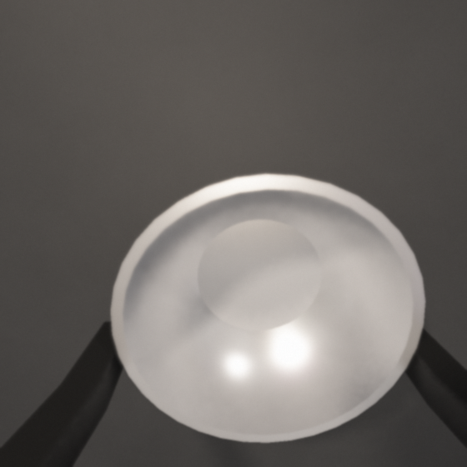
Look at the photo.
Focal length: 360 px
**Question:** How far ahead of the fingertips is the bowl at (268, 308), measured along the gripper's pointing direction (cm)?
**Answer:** I'd say 1.0cm.

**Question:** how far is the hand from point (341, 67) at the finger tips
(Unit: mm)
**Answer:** It's 83mm.

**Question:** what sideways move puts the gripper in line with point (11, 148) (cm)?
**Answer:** 7.5cm to the left to line up with point (11, 148).

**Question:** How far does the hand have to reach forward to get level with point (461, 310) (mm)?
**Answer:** 13mm along the approach axis.

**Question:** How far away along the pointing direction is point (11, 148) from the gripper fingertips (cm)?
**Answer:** I'd say 1.4cm.

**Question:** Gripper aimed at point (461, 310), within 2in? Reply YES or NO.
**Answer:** NO

